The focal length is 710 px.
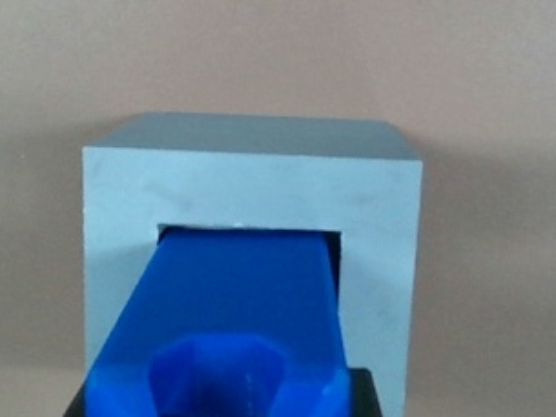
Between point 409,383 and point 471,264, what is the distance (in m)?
0.054

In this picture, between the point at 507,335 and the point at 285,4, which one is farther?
the point at 507,335

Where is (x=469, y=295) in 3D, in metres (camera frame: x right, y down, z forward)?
(0.074, 0.034, 0.276)

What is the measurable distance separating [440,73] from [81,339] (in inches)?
6.82

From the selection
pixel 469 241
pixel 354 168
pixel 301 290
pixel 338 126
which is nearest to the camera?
pixel 301 290

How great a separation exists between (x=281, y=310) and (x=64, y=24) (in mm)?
157

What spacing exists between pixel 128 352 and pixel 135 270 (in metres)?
0.061

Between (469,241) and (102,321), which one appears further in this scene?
(469,241)

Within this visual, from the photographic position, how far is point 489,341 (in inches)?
11.06

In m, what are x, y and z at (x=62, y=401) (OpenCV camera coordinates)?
(-0.087, 0.077, 0.291)

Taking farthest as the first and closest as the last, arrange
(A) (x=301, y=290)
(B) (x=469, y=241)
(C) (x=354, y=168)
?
(B) (x=469, y=241)
(C) (x=354, y=168)
(A) (x=301, y=290)

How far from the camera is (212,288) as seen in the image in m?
0.160

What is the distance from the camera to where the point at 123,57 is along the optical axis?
256 mm

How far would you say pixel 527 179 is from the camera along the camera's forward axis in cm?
26.4

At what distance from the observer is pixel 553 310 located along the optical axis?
27.7 cm

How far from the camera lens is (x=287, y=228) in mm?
193

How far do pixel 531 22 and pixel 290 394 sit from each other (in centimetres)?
18.5

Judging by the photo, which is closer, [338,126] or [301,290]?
[301,290]

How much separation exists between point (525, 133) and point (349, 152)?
10.0 centimetres

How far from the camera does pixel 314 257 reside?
18.0cm

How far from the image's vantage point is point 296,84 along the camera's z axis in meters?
0.257

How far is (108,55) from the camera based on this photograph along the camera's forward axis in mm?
256

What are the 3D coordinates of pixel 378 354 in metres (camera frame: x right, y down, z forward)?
(0.028, 0.040, 0.198)
